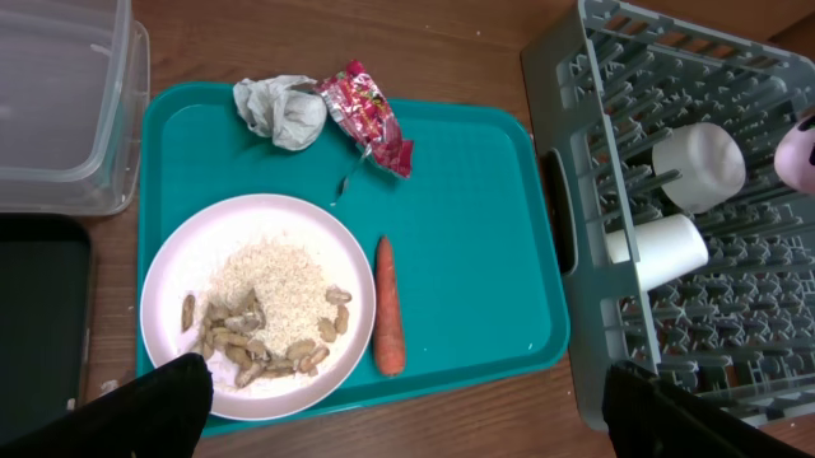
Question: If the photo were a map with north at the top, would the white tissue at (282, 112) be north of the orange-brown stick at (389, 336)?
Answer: yes

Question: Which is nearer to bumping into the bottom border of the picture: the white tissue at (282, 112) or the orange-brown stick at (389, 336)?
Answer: the orange-brown stick

